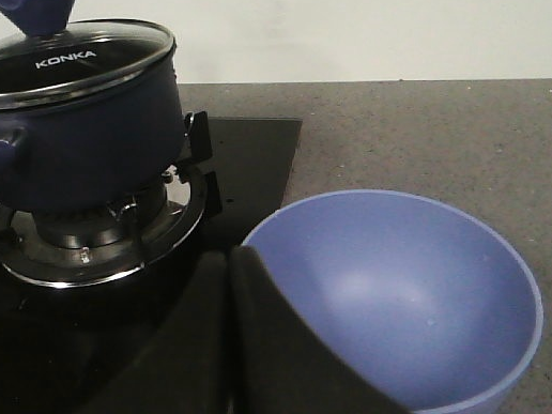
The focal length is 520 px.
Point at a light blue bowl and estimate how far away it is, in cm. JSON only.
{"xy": [404, 285], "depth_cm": 33.0}
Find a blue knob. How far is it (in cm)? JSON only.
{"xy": [36, 8], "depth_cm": 36.4}
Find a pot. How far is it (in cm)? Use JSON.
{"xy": [65, 109], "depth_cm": 31.8}
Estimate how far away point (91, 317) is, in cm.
35.7
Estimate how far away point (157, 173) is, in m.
0.382
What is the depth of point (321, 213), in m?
0.332
